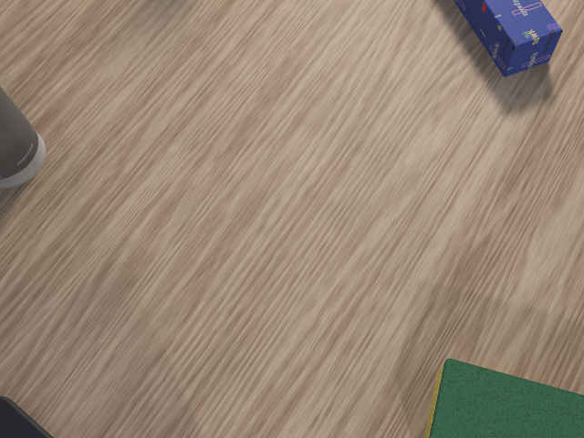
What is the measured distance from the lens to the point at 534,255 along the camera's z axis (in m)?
0.48

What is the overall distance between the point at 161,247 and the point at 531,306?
11.09 inches

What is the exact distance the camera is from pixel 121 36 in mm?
598

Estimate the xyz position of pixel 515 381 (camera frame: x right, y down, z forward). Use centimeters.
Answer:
(13.9, 10.2, 39.9)

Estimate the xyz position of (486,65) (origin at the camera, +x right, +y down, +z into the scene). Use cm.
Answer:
(16.9, -13.4, 55.4)

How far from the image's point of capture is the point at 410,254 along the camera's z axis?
0.48 m

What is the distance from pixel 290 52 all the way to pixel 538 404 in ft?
1.17

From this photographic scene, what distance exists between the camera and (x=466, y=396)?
39.7 centimetres

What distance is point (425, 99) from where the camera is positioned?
0.54m

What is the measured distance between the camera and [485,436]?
0.39 metres

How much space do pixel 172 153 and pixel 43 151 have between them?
4.43 inches

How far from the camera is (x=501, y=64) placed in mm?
543

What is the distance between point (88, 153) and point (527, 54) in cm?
37.8

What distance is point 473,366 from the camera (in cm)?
40.5

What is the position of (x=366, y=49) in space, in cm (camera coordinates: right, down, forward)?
(6.7, -15.2, 57.1)

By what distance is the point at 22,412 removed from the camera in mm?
444
